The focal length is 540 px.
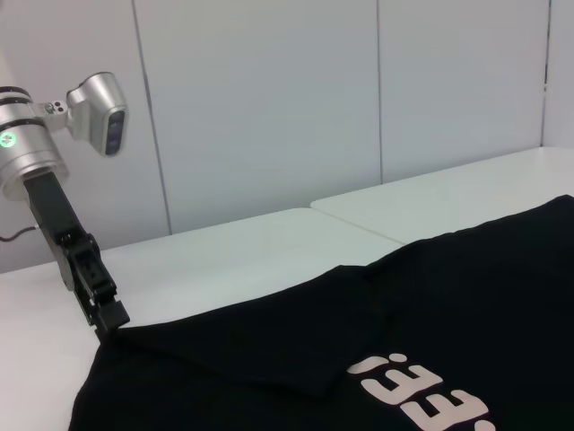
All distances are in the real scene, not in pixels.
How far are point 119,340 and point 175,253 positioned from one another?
249mm

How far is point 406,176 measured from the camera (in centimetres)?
102.8

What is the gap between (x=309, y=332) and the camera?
479 millimetres

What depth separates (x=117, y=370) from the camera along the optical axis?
439 millimetres

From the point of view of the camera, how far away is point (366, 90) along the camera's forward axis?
36.95 inches

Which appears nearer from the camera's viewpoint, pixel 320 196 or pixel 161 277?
pixel 161 277

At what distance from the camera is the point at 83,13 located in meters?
0.725

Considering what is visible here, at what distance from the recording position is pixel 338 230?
76.2 centimetres

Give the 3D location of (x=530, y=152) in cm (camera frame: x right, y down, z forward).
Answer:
(48.9, -13.3, 112.8)

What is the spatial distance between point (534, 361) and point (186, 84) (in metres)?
0.603

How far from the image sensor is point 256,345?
46.4 centimetres

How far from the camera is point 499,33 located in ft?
3.360

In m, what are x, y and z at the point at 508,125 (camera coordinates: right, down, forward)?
(0.434, -0.184, 1.101)

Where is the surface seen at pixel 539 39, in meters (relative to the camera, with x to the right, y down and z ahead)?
(0.481, -0.345, 1.070)

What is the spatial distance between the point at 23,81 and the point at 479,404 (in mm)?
664

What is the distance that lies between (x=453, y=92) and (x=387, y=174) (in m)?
0.197

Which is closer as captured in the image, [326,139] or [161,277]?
[161,277]

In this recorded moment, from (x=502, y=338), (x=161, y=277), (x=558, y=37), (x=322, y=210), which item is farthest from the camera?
(x=558, y=37)

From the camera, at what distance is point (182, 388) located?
41.0 cm

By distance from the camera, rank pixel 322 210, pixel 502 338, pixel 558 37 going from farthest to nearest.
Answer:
1. pixel 558 37
2. pixel 322 210
3. pixel 502 338

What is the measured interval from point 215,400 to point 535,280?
344 mm

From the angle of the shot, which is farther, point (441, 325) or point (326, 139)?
point (326, 139)

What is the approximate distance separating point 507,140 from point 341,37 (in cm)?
44.0
